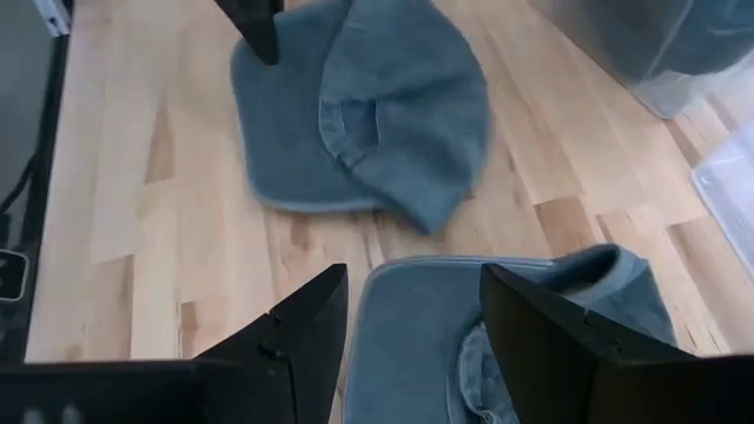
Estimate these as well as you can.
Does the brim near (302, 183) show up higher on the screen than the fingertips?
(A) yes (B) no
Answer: A
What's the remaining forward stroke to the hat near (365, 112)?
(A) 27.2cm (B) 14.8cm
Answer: A
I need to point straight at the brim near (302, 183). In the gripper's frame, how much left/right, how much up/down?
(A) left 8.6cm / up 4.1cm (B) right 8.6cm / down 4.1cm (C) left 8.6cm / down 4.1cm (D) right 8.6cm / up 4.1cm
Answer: C
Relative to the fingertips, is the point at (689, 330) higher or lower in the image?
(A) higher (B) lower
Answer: B
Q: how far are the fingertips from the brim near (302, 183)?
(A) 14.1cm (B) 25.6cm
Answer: B
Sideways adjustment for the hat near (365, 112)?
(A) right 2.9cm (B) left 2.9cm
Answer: B
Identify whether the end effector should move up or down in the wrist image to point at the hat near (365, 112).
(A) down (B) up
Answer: B
